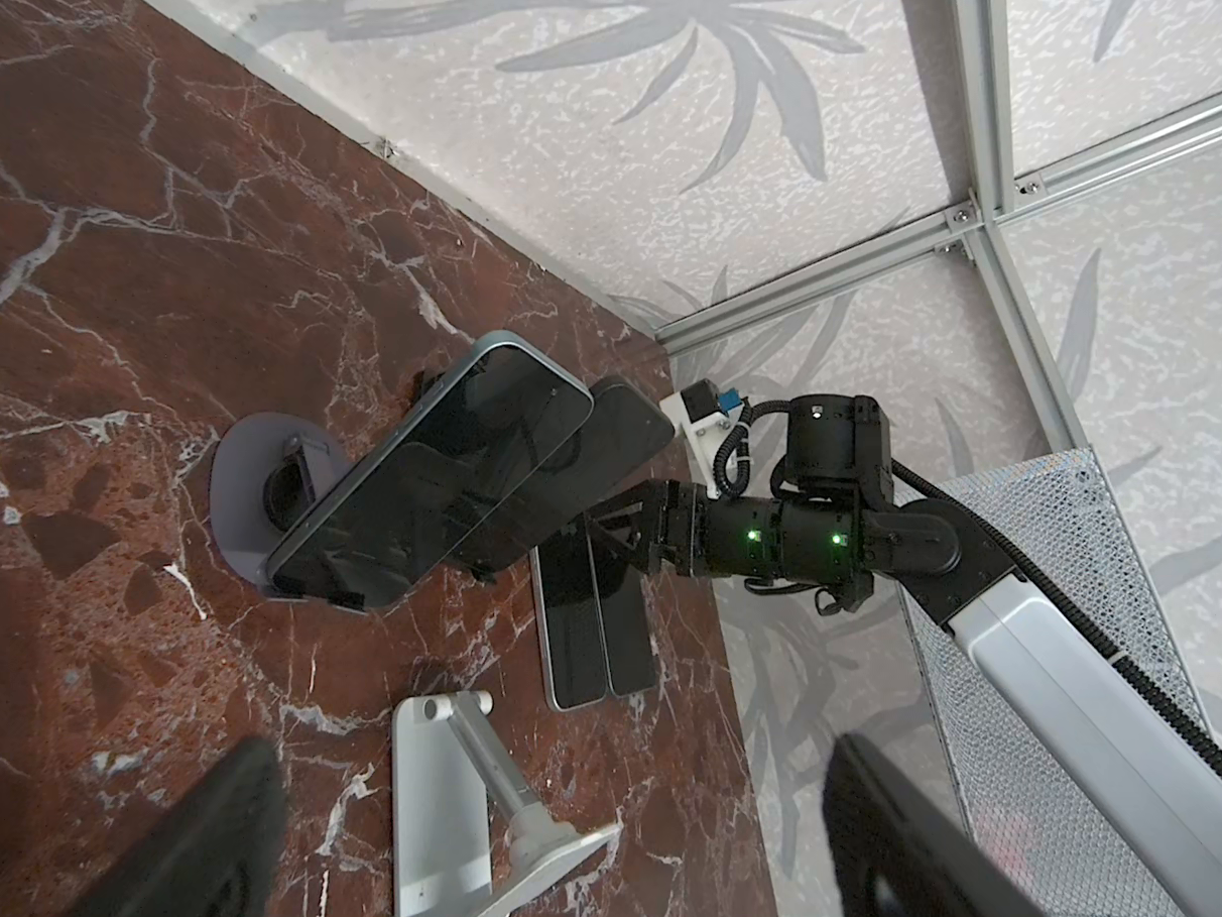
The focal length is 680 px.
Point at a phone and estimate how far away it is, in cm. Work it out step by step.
Pixel: (501, 412)
Edge pixels: (308, 596), (553, 362)
Apparent span = sqrt((553 - 308)^2 + (596 - 362)^2) = 339 px
True span ≈ 14.7 cm
Distance = focal length * true span / apparent span = 680 * 14.7 / 339 = 29.5 cm
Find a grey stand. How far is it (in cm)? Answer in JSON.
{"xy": [454, 765], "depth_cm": 36.8}
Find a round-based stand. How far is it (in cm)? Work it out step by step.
Pixel: (259, 442)
Edge pixels: (221, 552), (304, 420)
Apparent span = sqrt((304 - 221)^2 + (552 - 420)^2) = 156 px
True span ≈ 7.5 cm
Distance = focal length * true span / apparent span = 680 * 7.5 / 156 = 32.7 cm
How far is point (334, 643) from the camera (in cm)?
34.1
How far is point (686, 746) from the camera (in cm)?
60.8
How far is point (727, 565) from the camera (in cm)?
51.2
